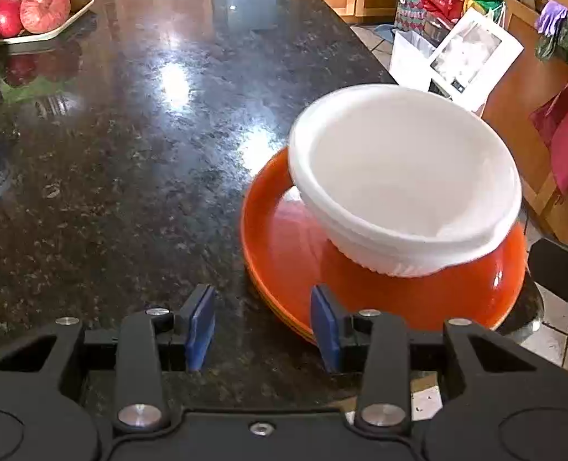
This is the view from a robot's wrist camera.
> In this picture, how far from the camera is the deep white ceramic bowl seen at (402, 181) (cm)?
Approx. 26.5 centimetres.
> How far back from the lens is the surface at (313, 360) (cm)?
Approx. 23.0 centimetres.
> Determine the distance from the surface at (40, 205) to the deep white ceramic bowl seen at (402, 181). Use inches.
Approx. 11.0 inches.
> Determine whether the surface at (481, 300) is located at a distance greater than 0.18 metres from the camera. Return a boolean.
True
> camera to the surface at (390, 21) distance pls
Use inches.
Approx. 109.1 inches.
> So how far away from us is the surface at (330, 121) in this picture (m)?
Approx. 0.239 metres.
